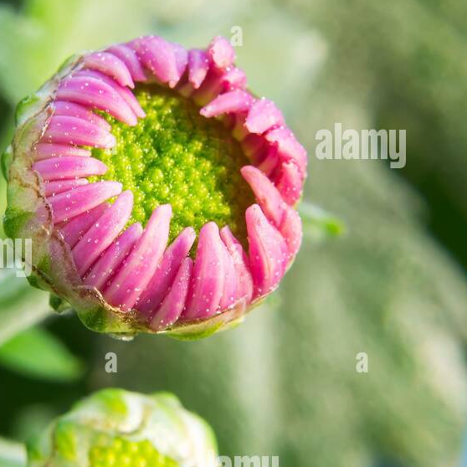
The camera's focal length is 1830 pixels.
[request] Find the real distance, not the image one, between the pink chrysanthemum bud near 156,188 and the spot at 449,398.
[reply] 6.4 centimetres.
[request] How far away from the viewer does the green flower center near 179,164 sit?
[reply] 8.8 centimetres.
[request] Could you estimate how far the pink chrysanthemum bud near 156,188 is from the camera?
[reply] 8.8 centimetres.
[request] Estimate the distance from the camera to the spot at 227,228.
[reply] 8.8 centimetres.
[request] Estimate the camera's range to the spot at 395,449.
[reply] 14.4 centimetres.
